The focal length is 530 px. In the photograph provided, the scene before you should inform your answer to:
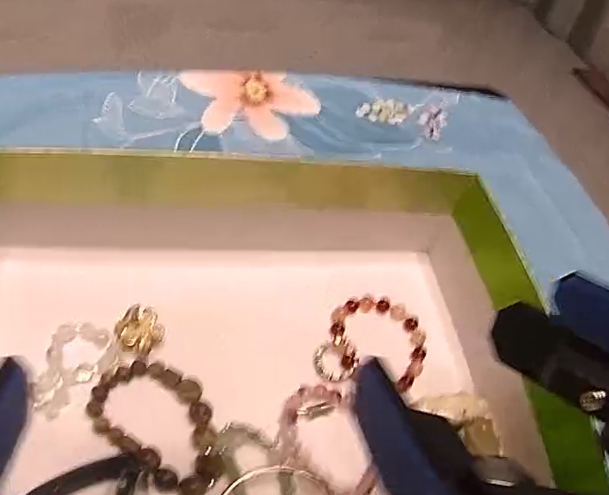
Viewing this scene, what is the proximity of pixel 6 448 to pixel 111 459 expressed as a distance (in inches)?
4.57

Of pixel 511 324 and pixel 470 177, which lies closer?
pixel 511 324

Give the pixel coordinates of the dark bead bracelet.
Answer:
(154, 418)

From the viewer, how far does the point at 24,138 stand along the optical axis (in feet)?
1.01

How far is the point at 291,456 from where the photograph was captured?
0.770 feet

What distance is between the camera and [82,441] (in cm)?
20.8

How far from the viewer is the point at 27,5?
1207 millimetres

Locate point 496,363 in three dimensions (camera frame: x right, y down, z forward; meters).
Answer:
(0.107, 0.063, 0.273)

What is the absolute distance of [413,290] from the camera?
0.32 metres

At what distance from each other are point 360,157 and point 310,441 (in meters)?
0.22

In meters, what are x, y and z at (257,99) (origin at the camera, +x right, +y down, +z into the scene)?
(-0.034, -0.114, 0.401)

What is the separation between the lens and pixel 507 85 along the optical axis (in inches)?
65.34

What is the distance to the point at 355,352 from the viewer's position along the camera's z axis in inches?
11.04

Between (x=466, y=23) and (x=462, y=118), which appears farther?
(x=466, y=23)

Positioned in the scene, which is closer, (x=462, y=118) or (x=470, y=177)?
(x=470, y=177)

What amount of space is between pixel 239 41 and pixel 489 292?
1234 mm

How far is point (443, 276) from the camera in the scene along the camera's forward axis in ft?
1.06

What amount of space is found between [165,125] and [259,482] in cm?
24.6
